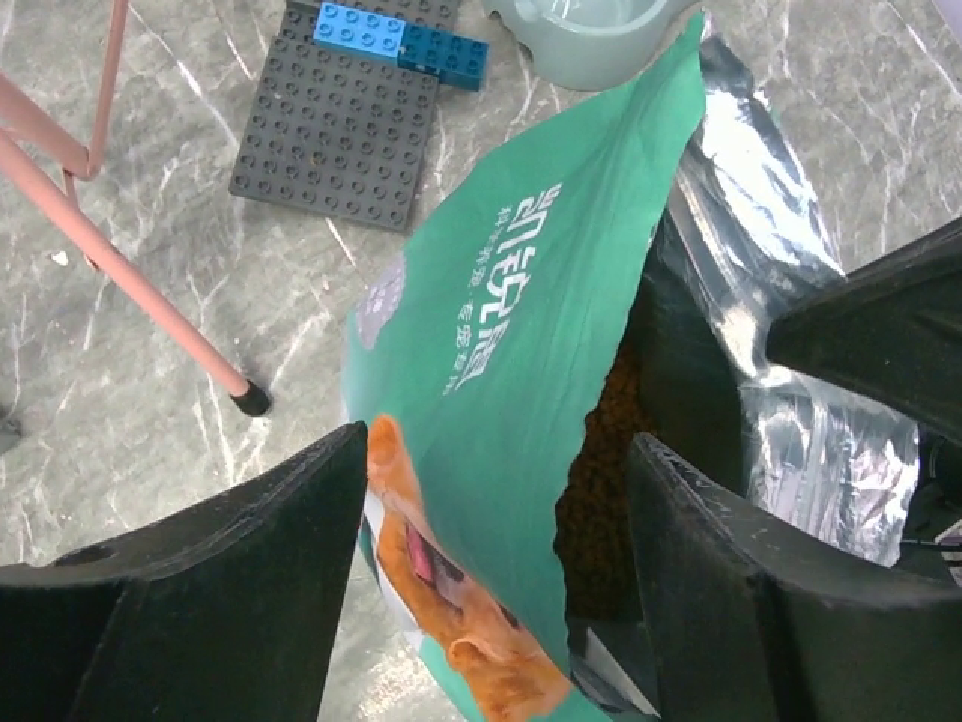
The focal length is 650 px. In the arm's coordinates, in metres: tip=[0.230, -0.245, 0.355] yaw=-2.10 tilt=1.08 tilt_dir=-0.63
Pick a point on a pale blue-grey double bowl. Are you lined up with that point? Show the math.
Pale blue-grey double bowl: at (592, 38)
Spot straight below the gripper: (496, 441)
Offset right in the image ≈ 0.108 m
Offset up in the image ≈ 0.328 m
Image right, in the arm's axes = (cos(yaw), sin(yaw)) = (cos(-2.10), sin(-2.10)) = (-0.505, -0.863)
Image up, in the arm's axes = (-sin(yaw), cos(yaw)) = (0.863, -0.505)
Move = offset right * image right + offset up * image up = 0.108 * (-0.505, -0.863) + 0.328 * (0.863, -0.505) = (0.229, -0.259) m
Target = tip + move = (0.230, -0.245) + (0.229, -0.259) = (0.459, -0.504) m
Length of the move = sqrt(0.229^2 + (-0.259)^2) = 0.346 m
Lined up (within 0.02 m)? 0.346 >= 0.02, so no
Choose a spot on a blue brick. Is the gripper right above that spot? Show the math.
Blue brick: at (442, 53)
Spot straight below the gripper: (496, 441)
Offset right in the image ≈ -0.005 m
Offset up in the image ≈ 0.315 m
Image right, in the arm's axes = (cos(yaw), sin(yaw)) = (cos(-2.10), sin(-2.10)) = (-0.505, -0.863)
Image up, in the arm's axes = (-sin(yaw), cos(yaw)) = (0.863, -0.505)
Move = offset right * image right + offset up * image up = -0.005 * (-0.505, -0.863) + 0.315 * (0.863, -0.505) = (0.274, -0.155) m
Target = tip + move = (0.230, -0.245) + (0.274, -0.155) = (0.504, -0.400) m
Length of the move = sqrt(0.274^2 + (-0.155)^2) = 0.315 m
Lined up (within 0.02 m)? 0.315 >= 0.02, so no
